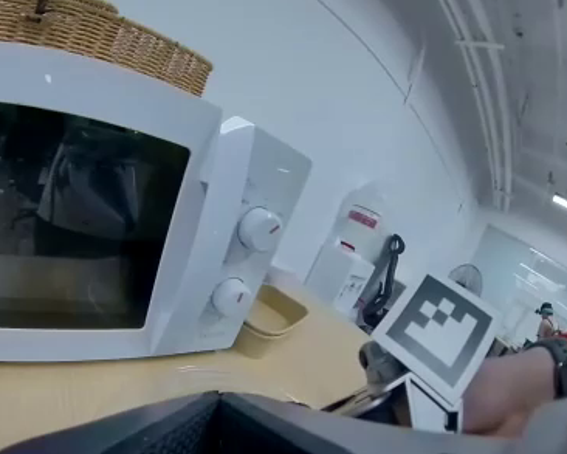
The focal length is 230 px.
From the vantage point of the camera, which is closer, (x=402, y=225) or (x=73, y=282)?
(x=73, y=282)

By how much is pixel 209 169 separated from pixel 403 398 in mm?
195

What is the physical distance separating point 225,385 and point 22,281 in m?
0.228

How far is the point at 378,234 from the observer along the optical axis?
5.548 feet

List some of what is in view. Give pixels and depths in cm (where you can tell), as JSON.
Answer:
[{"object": "wicker basket", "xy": [81, 33]}, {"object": "microwave", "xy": [17, 225], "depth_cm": 9.2}]

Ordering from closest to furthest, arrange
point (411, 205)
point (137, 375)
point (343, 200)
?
point (137, 375), point (343, 200), point (411, 205)

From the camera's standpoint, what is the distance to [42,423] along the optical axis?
2.92 inches

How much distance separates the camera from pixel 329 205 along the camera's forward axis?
5.388 feet

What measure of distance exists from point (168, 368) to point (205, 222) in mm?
174

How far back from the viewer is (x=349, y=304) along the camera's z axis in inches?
68.07

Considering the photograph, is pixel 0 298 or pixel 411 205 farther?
pixel 411 205

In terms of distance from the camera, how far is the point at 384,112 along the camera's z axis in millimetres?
1740

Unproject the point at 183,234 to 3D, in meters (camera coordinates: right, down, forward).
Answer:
(-0.077, 0.004, 0.171)

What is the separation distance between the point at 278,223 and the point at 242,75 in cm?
110.7

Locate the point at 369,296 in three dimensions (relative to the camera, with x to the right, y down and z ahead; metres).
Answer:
(0.908, 0.684, 2.381)

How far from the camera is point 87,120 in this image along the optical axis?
0.109 meters

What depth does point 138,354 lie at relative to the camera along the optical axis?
0.178 metres

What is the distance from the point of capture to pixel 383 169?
190.8 cm
